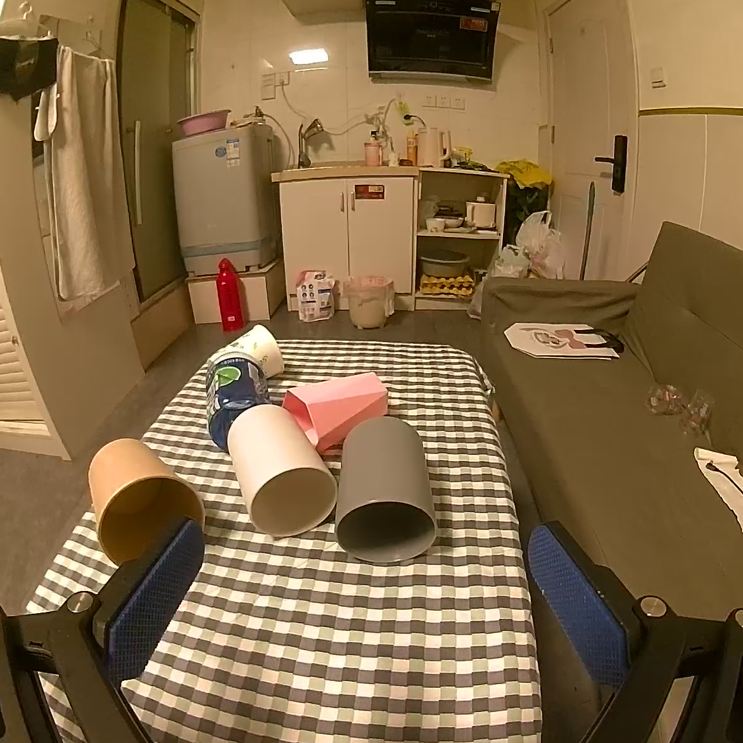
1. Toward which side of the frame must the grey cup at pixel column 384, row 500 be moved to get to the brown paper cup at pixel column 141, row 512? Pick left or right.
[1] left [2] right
[1]
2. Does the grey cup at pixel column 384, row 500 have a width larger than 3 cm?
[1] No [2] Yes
[2]
